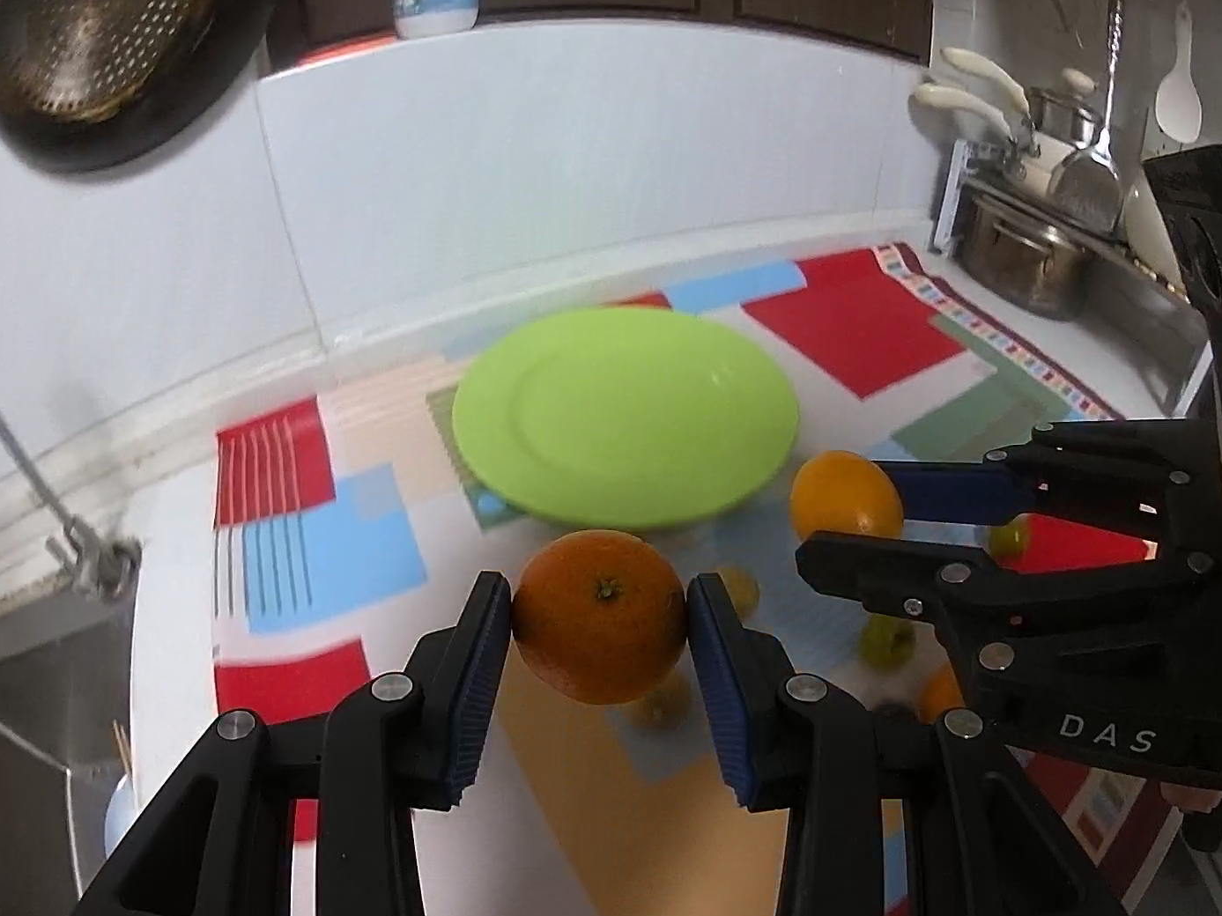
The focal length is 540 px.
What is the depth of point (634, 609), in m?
0.107
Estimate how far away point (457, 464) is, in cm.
32.4
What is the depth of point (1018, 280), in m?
0.470
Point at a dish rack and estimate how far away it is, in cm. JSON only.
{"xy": [951, 198], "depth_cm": 51.4}
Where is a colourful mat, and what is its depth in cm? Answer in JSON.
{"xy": [359, 548], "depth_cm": 27.8}
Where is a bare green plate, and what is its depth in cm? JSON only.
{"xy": [625, 422], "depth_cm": 34.0}
